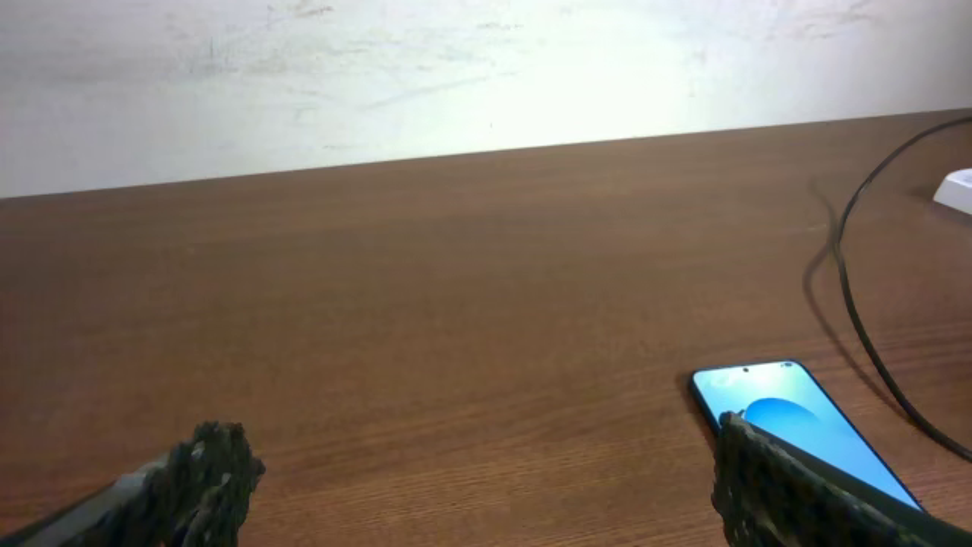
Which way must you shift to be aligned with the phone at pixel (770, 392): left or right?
Going by the photo, right.
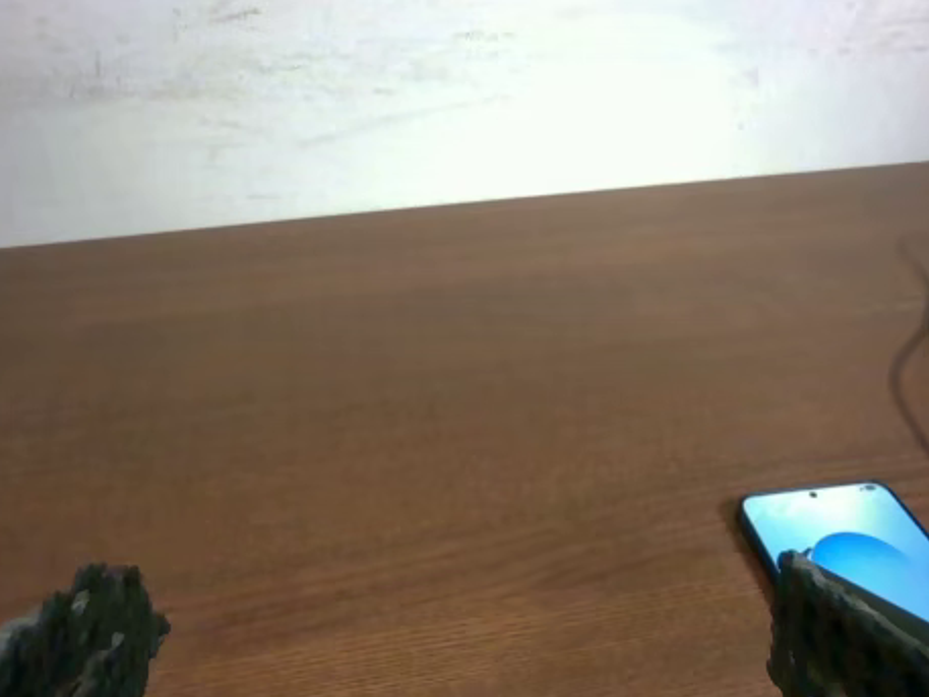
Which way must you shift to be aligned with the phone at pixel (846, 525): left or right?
Going by the photo, right.
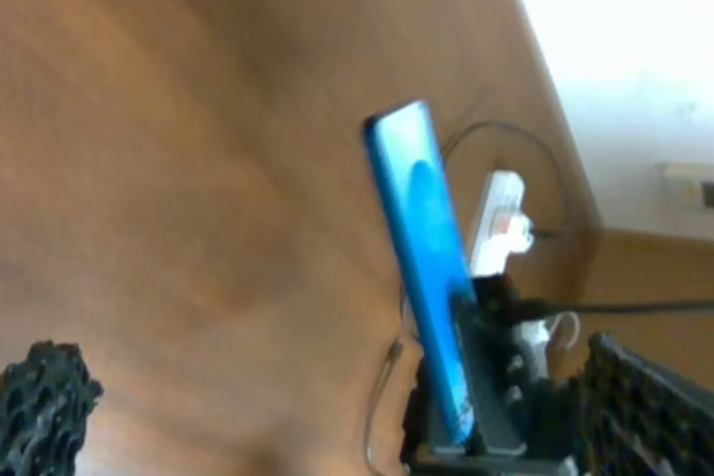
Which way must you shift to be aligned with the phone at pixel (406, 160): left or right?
Going by the photo, right.
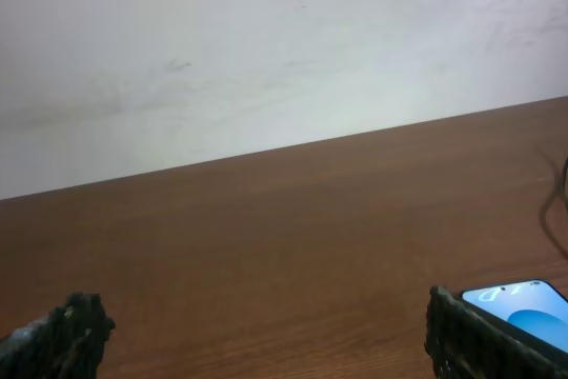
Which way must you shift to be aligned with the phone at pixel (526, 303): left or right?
Going by the photo, right.
